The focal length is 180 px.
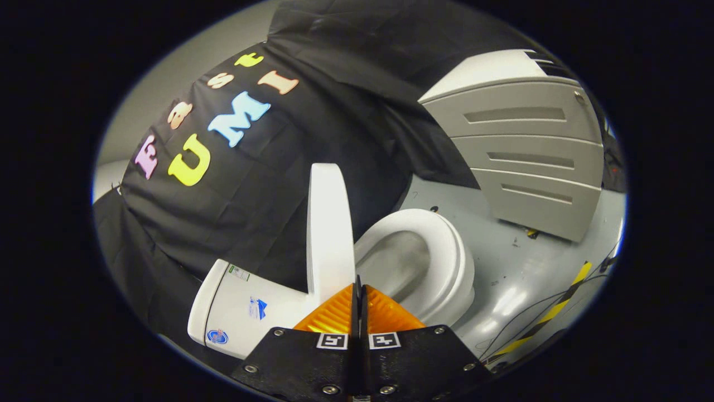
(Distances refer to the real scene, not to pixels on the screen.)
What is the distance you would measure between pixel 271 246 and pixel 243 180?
1.704 ft

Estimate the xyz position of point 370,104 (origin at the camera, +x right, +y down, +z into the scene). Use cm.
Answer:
(5.5, -79.2, 106.4)

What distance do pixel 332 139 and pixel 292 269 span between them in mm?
1069

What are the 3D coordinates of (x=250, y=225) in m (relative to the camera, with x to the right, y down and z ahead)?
(-0.710, 0.156, 0.973)

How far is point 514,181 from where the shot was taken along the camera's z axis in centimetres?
32.7

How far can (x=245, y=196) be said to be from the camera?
0.942 metres

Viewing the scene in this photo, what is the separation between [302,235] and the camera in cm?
114.0

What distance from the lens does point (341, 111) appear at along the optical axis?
1106 mm

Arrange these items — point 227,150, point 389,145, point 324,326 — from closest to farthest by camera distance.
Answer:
point 324,326
point 227,150
point 389,145

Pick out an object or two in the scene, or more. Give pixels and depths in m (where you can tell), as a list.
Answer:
- tank [240,313]: 0.268 m
- seat [446,245]
- grey cabinet [530,156]
- bowl [399,268]
- floor [519,273]

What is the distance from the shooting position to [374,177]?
130.8cm

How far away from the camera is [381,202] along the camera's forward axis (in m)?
1.369

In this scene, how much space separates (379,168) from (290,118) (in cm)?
77.2

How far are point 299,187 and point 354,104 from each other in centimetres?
73.8

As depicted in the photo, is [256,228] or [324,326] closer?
[324,326]

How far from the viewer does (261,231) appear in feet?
3.316

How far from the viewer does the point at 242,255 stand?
953 millimetres

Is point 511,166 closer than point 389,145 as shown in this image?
Yes
